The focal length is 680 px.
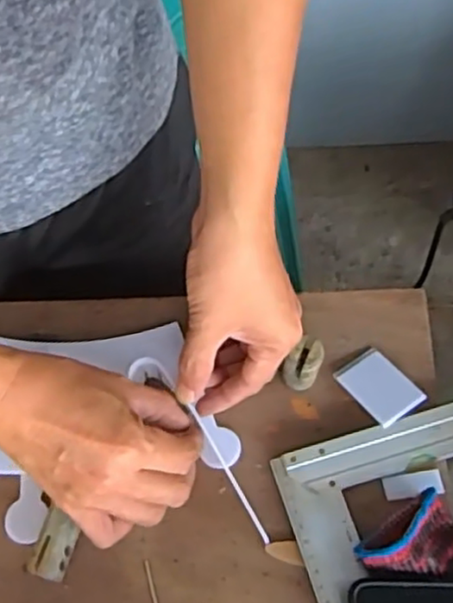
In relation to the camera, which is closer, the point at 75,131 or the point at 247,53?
the point at 247,53

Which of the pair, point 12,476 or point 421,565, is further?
point 12,476

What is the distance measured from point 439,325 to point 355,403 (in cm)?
11.1

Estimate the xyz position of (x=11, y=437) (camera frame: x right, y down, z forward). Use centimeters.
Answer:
(-12.9, 8.2, 39.9)

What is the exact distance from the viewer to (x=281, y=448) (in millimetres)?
485

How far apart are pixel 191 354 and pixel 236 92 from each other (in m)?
0.160

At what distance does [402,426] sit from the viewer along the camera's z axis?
47.7cm

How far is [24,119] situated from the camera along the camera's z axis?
389 millimetres

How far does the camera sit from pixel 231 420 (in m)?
0.492

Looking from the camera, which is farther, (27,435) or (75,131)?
(75,131)

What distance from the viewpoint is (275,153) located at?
0.408 meters

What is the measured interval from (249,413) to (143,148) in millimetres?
210

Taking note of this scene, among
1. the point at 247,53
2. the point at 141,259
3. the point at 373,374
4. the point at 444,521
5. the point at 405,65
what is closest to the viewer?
the point at 247,53

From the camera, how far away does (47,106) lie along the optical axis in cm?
40.3

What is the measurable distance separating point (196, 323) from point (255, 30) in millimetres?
172

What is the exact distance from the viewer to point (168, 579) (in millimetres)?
448

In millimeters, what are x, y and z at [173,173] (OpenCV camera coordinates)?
(-43, -102, 560)

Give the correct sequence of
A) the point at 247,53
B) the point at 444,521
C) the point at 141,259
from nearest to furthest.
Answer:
the point at 247,53, the point at 444,521, the point at 141,259

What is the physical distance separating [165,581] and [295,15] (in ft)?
1.175

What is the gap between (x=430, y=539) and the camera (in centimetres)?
43.6

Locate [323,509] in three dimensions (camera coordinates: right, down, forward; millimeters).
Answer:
(64, 140, 454)

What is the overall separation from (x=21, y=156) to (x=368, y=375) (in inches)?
11.15

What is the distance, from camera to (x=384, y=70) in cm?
136.0
